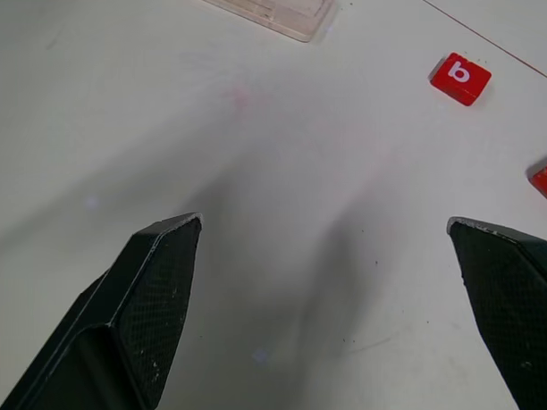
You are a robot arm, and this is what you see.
Question: Work out how far the spot at pixel (255,63) is from the spot at pixel (263,124).
[a] 1.4 inches
[b] 1.0 inches
[c] 2.8 inches
[d] 2.0 inches
Answer: d

Question: Now find how far the spot at pixel (284,205) is from the spot at pixel (352,314).
[a] 2.4 inches
[b] 4.8 inches
Answer: a

Question: How far is the spot at pixel (235,70) beyond the spot at pixel (352,314) as seen from the camera?
[a] 4.3 inches
[b] 2.4 inches
[c] 7.6 inches
[d] 1.4 inches
Answer: b

Question: I'd like to know how much farther the spot at pixel (255,63) is than the spot at pixel (383,314) from where the camera is.
[a] 8.4 inches
[b] 5.7 inches
[c] 3.8 inches
[d] 2.5 inches
Answer: d

Question: what is distance of the spot at pixel (359,235) to the camera
[a] 1.0 inches
[b] 7.0 inches
[c] 2.0 inches
[d] 3.7 inches
Answer: b

Question: the depth at the spot at pixel (263,124)?
[a] 7.9 inches
[b] 11.5 inches
[c] 24.4 inches
[d] 16.8 inches
Answer: a

